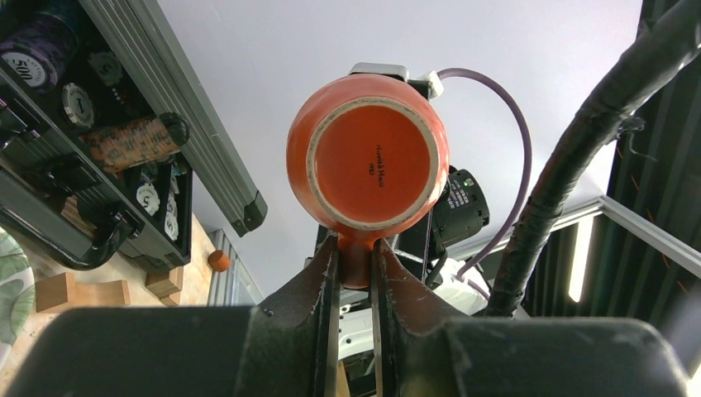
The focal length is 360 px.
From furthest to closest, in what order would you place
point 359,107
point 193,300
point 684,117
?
point 684,117 > point 193,300 > point 359,107

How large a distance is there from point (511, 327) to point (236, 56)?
2.127ft

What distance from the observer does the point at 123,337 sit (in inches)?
1.27

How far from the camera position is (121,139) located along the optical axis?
0.32 meters

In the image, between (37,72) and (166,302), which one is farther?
(166,302)

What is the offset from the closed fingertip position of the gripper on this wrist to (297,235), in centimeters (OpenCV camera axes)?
(-13.4, 6.4, 66.1)

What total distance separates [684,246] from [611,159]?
244 mm

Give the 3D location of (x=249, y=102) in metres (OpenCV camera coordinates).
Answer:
(-0.191, -0.170, 0.635)

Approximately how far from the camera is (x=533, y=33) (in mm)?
681

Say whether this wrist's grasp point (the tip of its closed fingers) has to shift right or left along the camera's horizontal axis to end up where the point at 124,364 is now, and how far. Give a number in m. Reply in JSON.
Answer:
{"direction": "left", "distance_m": 0.020}

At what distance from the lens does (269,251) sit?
81.6 cm

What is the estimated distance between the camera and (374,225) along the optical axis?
0.11m

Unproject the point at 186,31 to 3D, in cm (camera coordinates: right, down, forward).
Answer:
(-26.7, -26.2, 55.6)

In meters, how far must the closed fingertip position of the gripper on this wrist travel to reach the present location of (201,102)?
0.24

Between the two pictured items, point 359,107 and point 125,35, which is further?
point 125,35

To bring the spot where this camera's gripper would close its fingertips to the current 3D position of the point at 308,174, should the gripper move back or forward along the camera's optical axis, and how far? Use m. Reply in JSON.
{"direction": "back", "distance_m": 0.043}

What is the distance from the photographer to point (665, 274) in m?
2.24

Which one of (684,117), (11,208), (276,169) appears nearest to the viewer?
(11,208)

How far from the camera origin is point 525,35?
680mm

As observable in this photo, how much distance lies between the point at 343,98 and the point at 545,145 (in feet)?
2.81

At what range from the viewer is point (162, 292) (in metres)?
0.43

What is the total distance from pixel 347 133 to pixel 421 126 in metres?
0.02

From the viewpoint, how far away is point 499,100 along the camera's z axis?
740mm

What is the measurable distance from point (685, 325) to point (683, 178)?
0.99 m

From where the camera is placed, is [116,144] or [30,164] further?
[116,144]

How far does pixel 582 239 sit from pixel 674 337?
81.5 cm

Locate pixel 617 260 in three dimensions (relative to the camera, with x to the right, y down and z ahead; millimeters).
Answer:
(1962, 468, 2650)
